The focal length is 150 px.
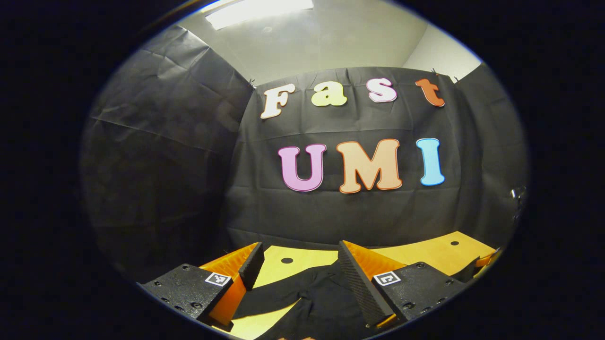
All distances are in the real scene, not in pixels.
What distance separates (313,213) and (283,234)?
251 millimetres

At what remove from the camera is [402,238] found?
1.988ft

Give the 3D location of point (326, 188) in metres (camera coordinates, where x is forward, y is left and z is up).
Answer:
(0.779, -0.130, -0.098)

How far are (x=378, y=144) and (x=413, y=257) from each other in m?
0.642

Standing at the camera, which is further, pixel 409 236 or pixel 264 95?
pixel 264 95

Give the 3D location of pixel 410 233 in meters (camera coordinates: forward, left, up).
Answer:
(0.592, -0.585, -0.381)

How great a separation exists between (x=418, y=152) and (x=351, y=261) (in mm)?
793

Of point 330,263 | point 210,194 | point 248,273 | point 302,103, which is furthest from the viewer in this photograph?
point 302,103

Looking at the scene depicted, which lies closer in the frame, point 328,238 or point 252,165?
point 328,238

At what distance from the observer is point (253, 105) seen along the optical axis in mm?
1051

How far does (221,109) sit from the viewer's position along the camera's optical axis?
30.04 inches

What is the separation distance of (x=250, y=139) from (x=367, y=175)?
827 millimetres

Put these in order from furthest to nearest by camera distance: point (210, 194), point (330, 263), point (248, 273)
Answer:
point (210, 194), point (330, 263), point (248, 273)

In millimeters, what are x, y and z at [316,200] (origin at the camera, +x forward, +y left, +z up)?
(794, -77, -179)

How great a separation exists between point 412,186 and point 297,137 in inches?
28.83

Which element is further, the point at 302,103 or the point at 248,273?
the point at 302,103

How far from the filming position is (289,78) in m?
0.987

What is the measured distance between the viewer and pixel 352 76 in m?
0.775

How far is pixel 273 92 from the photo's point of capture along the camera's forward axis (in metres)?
1.026

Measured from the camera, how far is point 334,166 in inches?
30.46

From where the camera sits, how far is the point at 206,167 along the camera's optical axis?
71.1 cm

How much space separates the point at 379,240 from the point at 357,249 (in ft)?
2.419

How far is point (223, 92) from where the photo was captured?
2.416 ft
